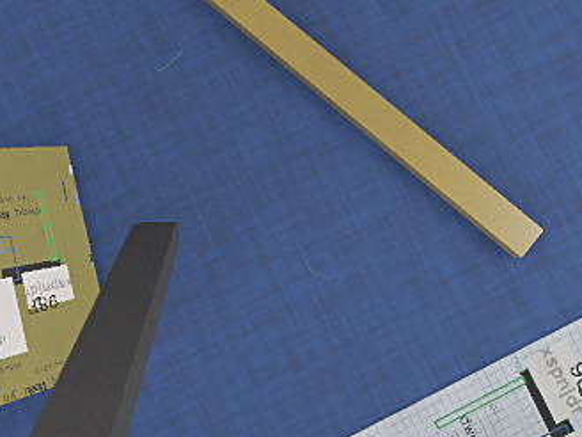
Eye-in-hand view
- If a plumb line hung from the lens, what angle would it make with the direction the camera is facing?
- 5 deg
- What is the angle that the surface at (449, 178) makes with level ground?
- 0 deg
